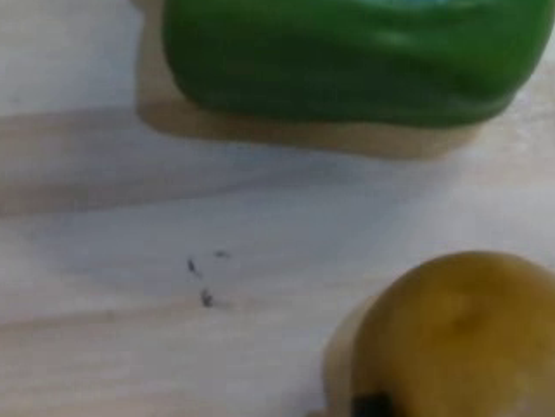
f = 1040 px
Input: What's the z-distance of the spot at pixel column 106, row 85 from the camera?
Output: Around 256 millimetres.
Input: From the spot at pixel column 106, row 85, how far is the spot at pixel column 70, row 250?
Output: The distance is about 41 millimetres.
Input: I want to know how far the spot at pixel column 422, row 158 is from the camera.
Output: About 252 millimetres.
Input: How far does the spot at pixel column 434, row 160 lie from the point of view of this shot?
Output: Maybe 252 millimetres.
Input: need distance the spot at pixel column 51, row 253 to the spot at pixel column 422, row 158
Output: Around 90 millimetres, point to point.
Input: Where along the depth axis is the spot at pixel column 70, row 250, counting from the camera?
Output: Looks like 246 millimetres.
